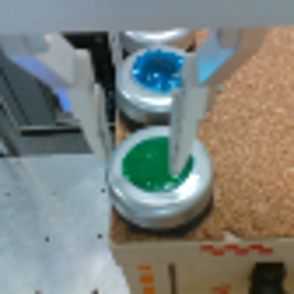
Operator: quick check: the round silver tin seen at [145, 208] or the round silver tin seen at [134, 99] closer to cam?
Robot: the round silver tin seen at [145, 208]
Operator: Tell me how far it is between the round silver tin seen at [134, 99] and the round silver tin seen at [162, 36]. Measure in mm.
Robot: approximately 70 mm
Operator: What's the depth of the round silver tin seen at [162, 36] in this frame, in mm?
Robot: approximately 298 mm
